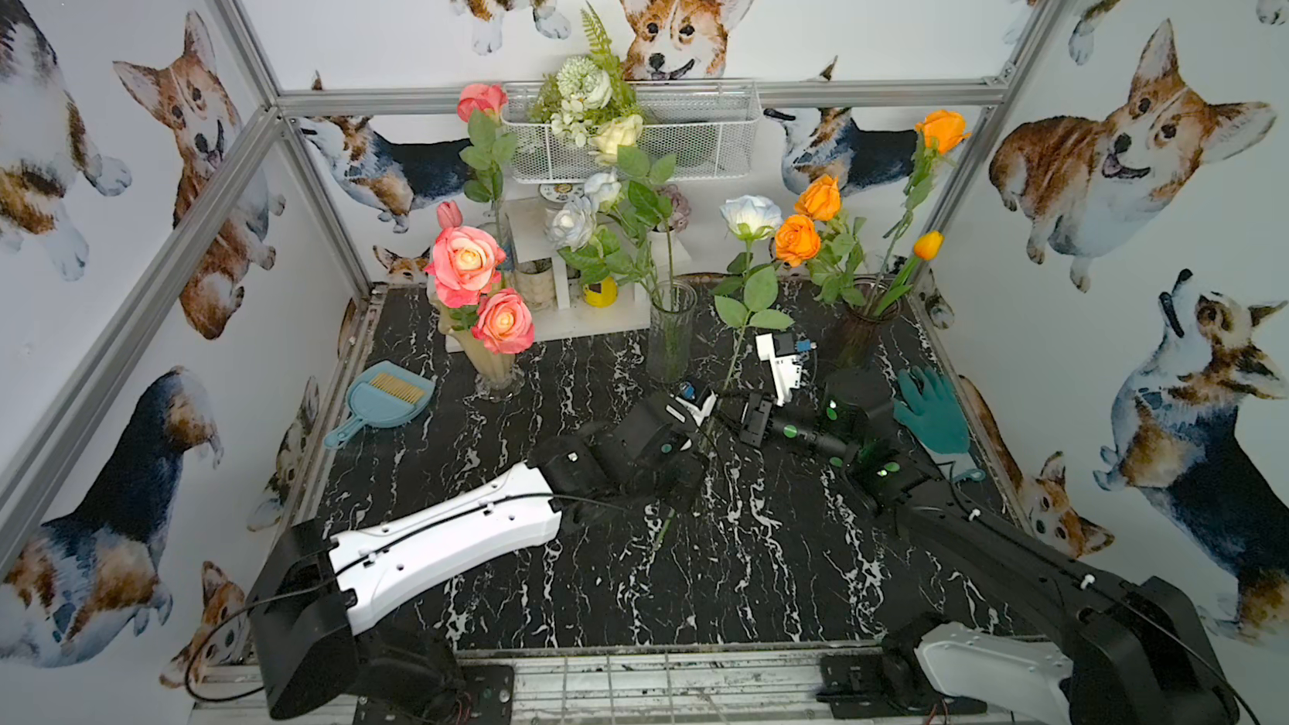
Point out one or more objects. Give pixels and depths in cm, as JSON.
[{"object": "orange tulip", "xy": [929, 244], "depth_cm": 85.7}, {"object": "woven small jar", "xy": [535, 279], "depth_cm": 113.6}, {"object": "purple glass vase", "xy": [861, 323], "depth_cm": 91.8}, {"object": "teal dustpan with brush", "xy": [384, 394], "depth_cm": 104.6}, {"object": "yellow fluted vase", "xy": [498, 380], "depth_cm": 104.0}, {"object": "teal rubber glove", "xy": [929, 393], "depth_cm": 103.7}]
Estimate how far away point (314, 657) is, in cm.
39.4
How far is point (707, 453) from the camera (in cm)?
98.4
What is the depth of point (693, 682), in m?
0.77
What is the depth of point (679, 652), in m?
0.80
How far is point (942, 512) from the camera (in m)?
0.55
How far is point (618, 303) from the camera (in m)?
1.19
